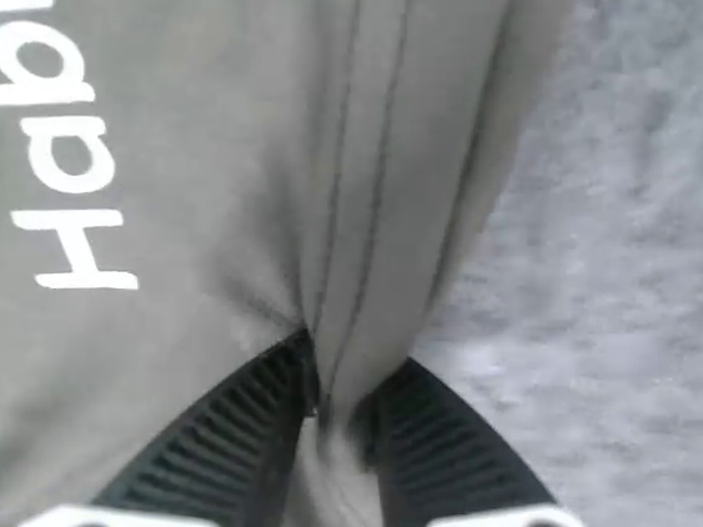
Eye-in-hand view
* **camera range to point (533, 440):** 13 centimeters.
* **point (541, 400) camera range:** 12 centimeters.
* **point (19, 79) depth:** 10 centimeters.
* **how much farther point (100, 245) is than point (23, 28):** 2 centimeters.
